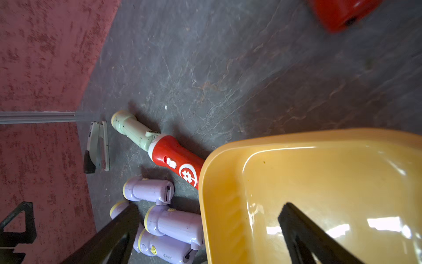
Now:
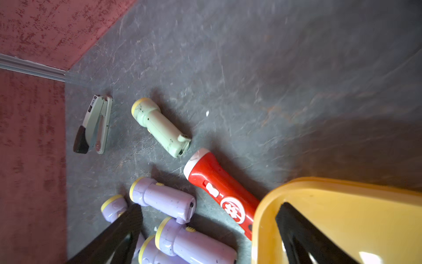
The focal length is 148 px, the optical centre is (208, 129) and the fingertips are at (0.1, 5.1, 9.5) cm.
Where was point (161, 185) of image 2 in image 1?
[146, 179]
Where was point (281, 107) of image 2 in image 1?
[209, 81]
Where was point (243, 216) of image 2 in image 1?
[195, 179]
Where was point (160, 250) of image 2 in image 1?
[150, 233]
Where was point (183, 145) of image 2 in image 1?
[151, 139]
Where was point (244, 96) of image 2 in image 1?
[184, 82]
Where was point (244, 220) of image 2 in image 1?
[196, 181]
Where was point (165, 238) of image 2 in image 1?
[150, 220]
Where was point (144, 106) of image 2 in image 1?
[119, 117]
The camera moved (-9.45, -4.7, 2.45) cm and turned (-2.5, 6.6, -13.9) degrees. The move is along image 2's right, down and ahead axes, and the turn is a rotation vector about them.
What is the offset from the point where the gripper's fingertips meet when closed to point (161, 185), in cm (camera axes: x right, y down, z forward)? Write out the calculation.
Match in image 1: (146, 179)
Lens distortion: small
Without the rotation = (146, 179) rotated by (2.5, -6.6, 13.9) degrees = (116, 156)
Parallax in x = 116 - 161 = -45 px
Pixels from centre = 116 - 208 = -92 px
Depth = (focal length * move right - pixels from centre * move ahead) / parallax = (148 * (-9.45) - (-92) * 2.45) / (-45) = (-1398.6 - (-225.4)) / (-45) = -1173.2 / (-45) = 26.1 cm
Right of the camera ~ -8.4 cm
Down from the camera ~ 9.2 cm
Offset = (right, down, depth) - fingertips = (-8.4, 9.2, 26.1) - (0.1, 5.1, 9.5) = (-8.5, 4.1, 16.6) cm
Between the fingers? no
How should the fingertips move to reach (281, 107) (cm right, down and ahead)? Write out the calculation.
Match in image 1: (209, 81)
Lens distortion: small
Without the rotation = (209, 81) rotated by (2.5, -6.6, 13.9) degrees = (204, 73)
Parallax in x = 204 - 281 = -77 px
Pixels from centre = 204 - 208 = -4 px
Depth = (focal length * move right - pixels from centre * move ahead) / parallax = (148 * (-9.45) - (-4) * 2.45) / (-77) = (-1398.6 - (-9.8)) / (-77) = -1388.8 / (-77) = 18.0 cm
Right of the camera ~ 8.9 cm
Down from the camera ~ -2.5 cm
Offset = (right, down, depth) - fingertips = (8.9, -2.5, 18.0) - (0.1, 5.1, 9.5) = (8.8, -7.6, 8.5) cm
Between the fingers? no
